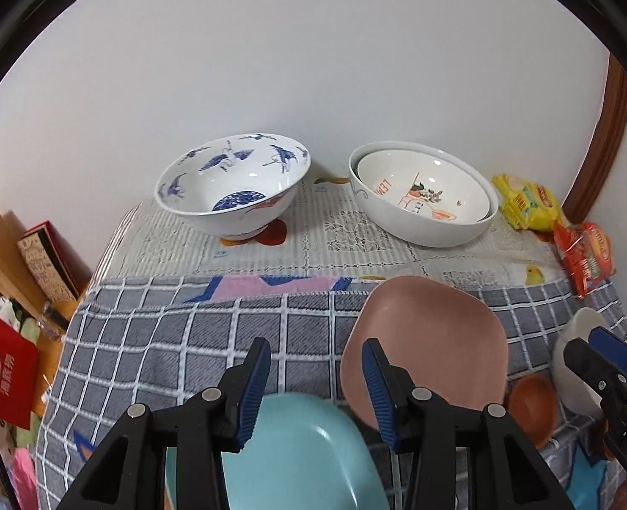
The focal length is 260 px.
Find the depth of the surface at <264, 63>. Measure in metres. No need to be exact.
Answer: About 0.27 metres.
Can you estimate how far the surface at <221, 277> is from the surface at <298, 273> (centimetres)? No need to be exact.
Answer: About 8 centimetres.
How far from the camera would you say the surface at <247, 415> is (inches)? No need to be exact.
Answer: About 3 inches.
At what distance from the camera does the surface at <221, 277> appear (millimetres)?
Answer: About 258 millimetres.
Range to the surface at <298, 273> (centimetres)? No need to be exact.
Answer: About 27 centimetres.
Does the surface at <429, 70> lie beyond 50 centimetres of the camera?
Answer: No.
